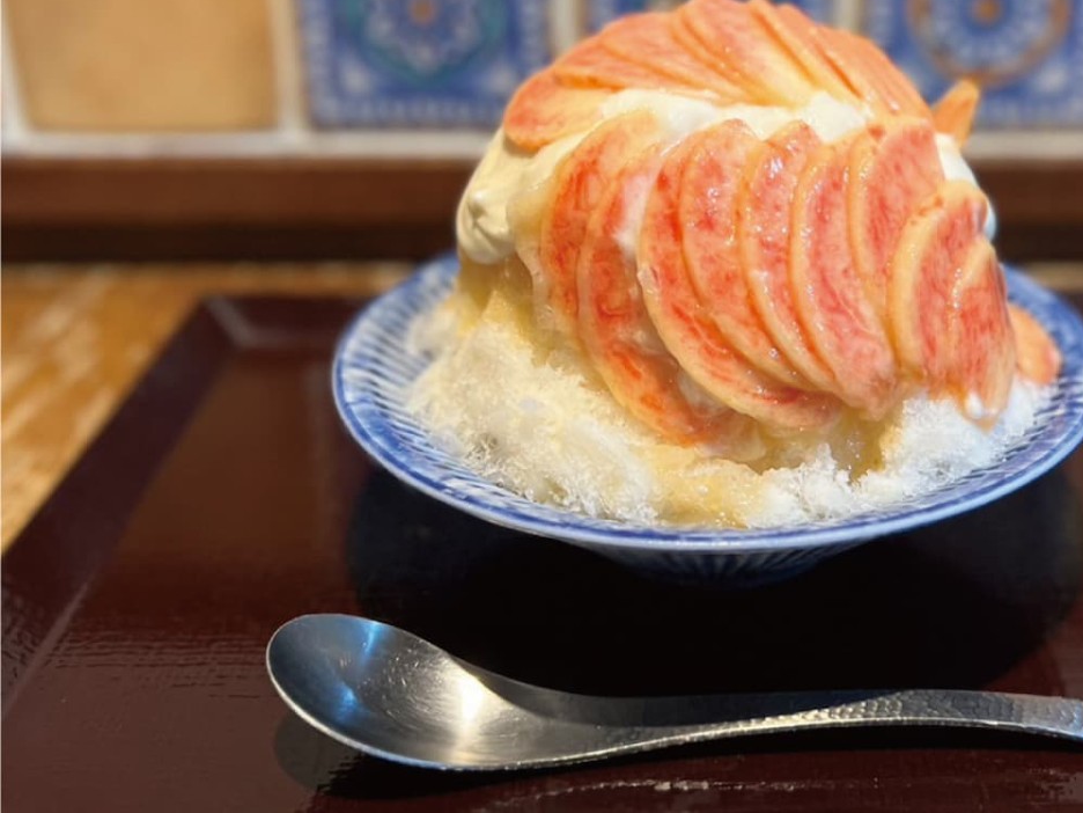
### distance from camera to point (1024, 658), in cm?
It's 41.3cm away.

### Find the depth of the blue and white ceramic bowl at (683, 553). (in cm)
Maybe 37.8cm.

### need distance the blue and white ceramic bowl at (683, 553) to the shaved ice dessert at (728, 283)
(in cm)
About 5.7cm, straight-line.

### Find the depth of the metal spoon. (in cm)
The depth is 38.6cm.

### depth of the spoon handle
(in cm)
The camera is 38.6cm from the spoon handle.

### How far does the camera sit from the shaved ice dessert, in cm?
That's 38.9cm.

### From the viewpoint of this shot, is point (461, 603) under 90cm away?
yes

